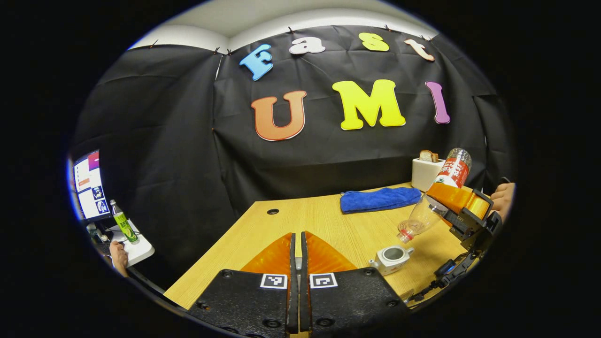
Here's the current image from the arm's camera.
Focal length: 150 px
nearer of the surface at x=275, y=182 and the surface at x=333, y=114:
the surface at x=333, y=114
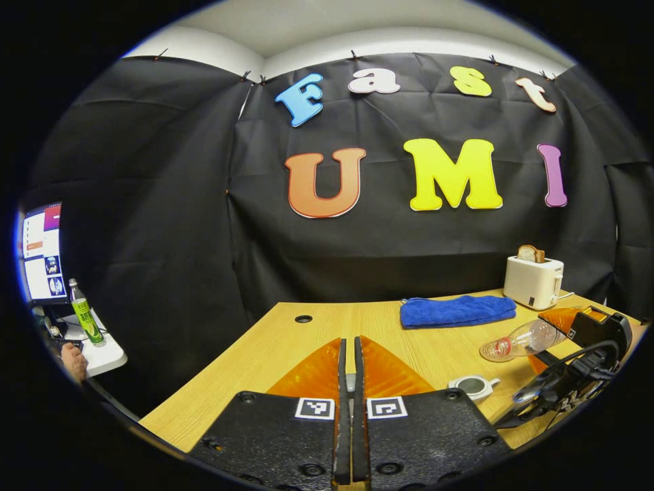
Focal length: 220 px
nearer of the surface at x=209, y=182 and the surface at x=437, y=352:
the surface at x=437, y=352
